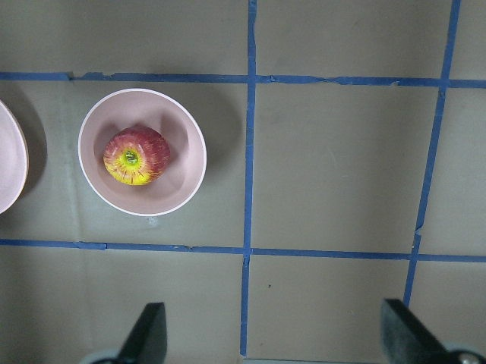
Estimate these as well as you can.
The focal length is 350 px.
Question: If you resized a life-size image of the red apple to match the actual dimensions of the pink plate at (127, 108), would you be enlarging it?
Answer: yes

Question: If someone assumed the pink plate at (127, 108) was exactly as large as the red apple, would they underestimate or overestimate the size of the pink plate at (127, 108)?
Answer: underestimate

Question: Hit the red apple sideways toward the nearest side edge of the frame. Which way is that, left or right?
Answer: left

